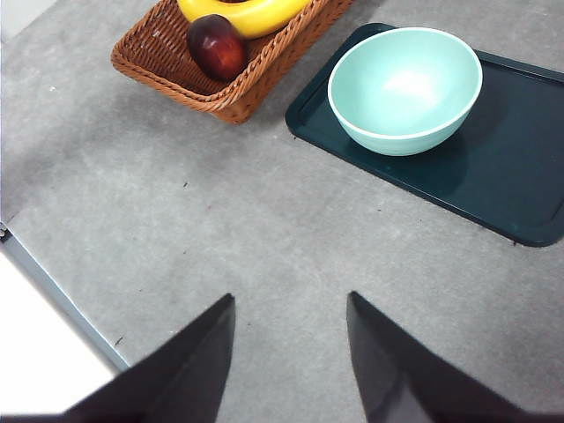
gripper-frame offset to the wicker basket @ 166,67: left: 147 millimeters, then up: 59 millimeters, then forward: 406 millimeters
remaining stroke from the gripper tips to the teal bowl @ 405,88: 285 millimeters
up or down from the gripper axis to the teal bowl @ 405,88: up
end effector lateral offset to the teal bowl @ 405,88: right: 109 millimeters
